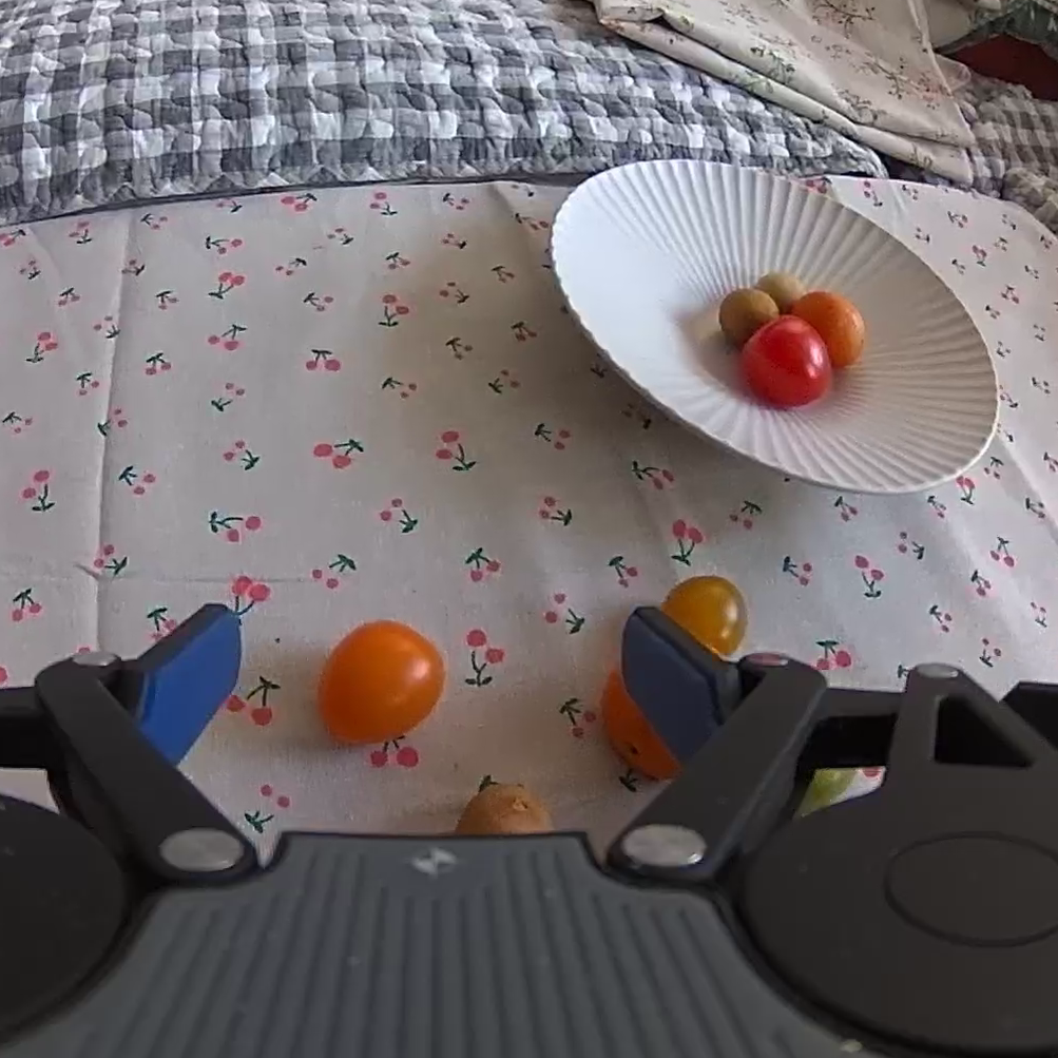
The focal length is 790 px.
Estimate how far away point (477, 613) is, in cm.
24.9
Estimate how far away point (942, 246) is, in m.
0.421
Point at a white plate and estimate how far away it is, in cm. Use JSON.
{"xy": [665, 251], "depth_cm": 35.7}
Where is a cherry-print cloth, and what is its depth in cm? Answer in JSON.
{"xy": [230, 380], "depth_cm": 30.7}
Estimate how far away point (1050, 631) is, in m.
0.248
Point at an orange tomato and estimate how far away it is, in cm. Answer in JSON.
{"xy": [382, 679], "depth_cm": 20.8}
